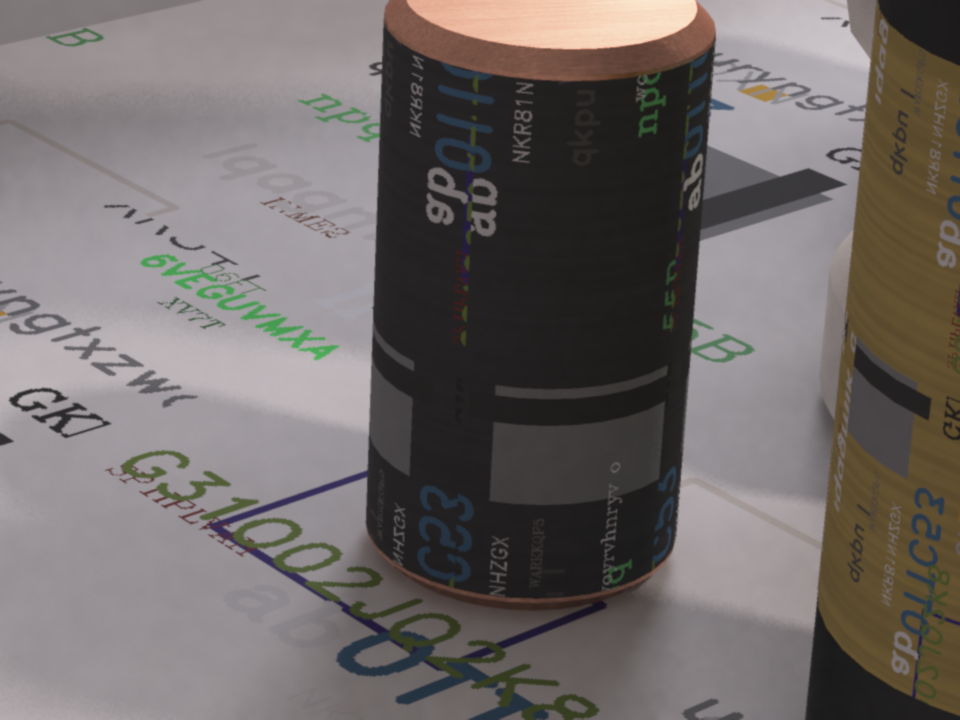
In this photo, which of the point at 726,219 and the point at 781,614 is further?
the point at 726,219

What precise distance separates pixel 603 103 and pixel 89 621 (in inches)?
5.86

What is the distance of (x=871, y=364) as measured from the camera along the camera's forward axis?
57.4 cm

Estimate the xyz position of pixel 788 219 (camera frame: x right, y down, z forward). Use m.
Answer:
(0.082, -0.037, 0.888)

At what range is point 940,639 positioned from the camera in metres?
0.575

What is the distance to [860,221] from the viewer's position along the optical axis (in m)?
0.577

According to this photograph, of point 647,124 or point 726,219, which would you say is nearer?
point 647,124

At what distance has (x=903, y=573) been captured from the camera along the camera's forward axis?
1.893 feet

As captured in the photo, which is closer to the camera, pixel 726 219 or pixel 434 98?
pixel 434 98

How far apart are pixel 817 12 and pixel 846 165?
0.431ft

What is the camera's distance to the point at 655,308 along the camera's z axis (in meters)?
0.665

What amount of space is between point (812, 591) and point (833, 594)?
101mm

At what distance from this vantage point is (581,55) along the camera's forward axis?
637mm

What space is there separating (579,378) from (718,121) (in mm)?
304

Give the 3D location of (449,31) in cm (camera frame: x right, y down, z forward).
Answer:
(-0.6, -6.3, 64.3)

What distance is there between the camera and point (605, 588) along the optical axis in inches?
27.01

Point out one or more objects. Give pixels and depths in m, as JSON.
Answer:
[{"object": "can", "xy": [535, 292], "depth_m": 0.653}]

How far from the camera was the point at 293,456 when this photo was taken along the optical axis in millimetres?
747
